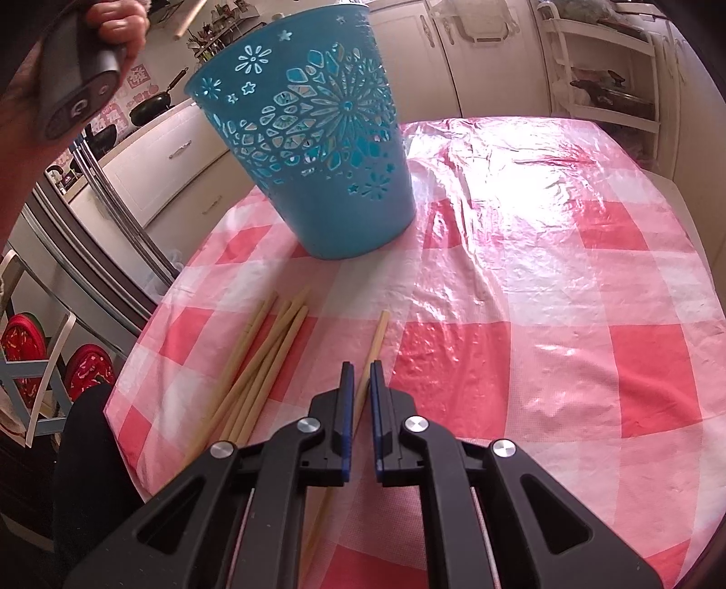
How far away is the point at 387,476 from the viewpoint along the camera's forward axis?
0.065 meters

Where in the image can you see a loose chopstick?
[375, 345]

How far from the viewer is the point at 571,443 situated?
75mm

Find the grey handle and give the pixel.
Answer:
(73, 86)

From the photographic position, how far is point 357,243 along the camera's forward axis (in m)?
0.186

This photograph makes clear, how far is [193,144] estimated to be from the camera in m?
0.958

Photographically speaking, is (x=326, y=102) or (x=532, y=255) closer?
(x=326, y=102)

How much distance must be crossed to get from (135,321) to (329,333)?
48.5 cm

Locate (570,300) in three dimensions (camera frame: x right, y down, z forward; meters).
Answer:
(0.107, -0.001, 0.114)

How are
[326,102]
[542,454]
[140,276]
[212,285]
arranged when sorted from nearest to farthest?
[542,454]
[326,102]
[212,285]
[140,276]

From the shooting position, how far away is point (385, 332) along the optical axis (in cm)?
14.5

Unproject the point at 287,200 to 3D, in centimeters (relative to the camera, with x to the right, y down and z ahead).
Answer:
(-4.6, -6.4, 16.0)

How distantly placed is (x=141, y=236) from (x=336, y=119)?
25.04 inches

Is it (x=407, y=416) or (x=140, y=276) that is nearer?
(x=407, y=416)

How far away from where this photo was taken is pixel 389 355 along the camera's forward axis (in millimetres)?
135

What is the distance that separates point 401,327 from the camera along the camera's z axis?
0.470 ft

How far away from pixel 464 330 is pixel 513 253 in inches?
2.40

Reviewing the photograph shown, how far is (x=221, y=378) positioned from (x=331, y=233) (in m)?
0.120

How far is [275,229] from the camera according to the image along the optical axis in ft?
0.875

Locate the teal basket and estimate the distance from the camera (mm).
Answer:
(313, 150), 130 mm
